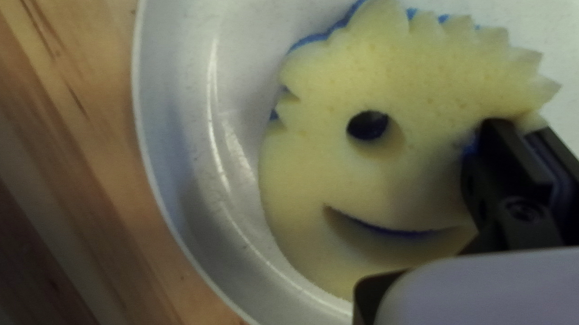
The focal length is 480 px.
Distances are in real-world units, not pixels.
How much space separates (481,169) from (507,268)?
65 mm

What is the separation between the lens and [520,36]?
0.172m

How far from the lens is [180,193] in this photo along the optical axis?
0.180m

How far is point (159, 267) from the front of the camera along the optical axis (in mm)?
214

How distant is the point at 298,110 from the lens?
0.483ft

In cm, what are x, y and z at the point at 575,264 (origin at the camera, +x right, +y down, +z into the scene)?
(4.6, 1.6, 7.3)

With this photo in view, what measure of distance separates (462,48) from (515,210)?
51mm

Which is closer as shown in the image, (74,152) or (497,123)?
(497,123)

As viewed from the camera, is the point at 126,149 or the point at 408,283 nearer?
the point at 408,283

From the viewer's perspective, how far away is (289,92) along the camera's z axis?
0.150 m

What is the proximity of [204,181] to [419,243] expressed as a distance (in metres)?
0.085

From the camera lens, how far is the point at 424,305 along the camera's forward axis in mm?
71

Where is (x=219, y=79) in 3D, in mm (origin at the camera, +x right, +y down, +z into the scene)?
(-25, -31, 178)

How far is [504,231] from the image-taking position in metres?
0.103

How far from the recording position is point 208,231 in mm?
191

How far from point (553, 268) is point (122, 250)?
180mm

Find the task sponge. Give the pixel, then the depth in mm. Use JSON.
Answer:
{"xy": [411, 84], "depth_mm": 140}

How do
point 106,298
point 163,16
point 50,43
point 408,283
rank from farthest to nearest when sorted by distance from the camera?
point 106,298 > point 50,43 > point 163,16 > point 408,283
